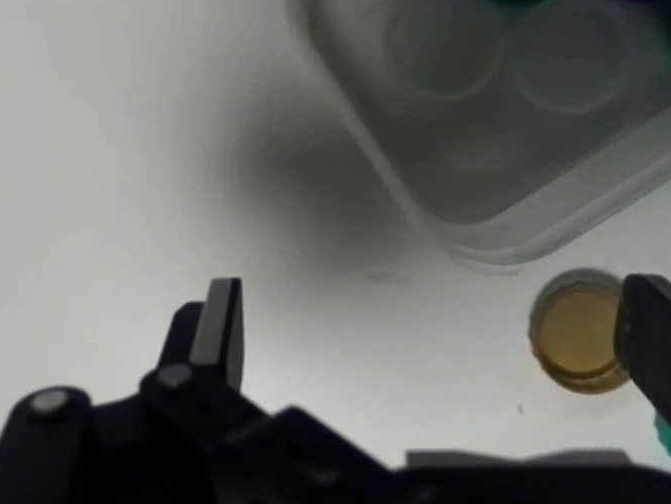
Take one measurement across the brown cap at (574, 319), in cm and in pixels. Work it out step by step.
Real size: about 4.5 cm
Endpoints: (571, 270), (580, 392)
Size in the image = sqrt((580 - 571)^2 + (392 - 270)^2) = 122 px
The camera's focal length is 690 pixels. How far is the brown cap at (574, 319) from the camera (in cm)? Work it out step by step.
Depth = focal length * real size / size in the image = 690 * 4.5 / 122 = 25.5 cm
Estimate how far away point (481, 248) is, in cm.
24.9
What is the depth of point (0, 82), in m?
0.24
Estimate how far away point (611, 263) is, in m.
0.25
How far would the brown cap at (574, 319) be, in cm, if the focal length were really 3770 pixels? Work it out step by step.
Depth = focal length * real size / size in the image = 3770 * 4.5 / 122 = 139.1 cm
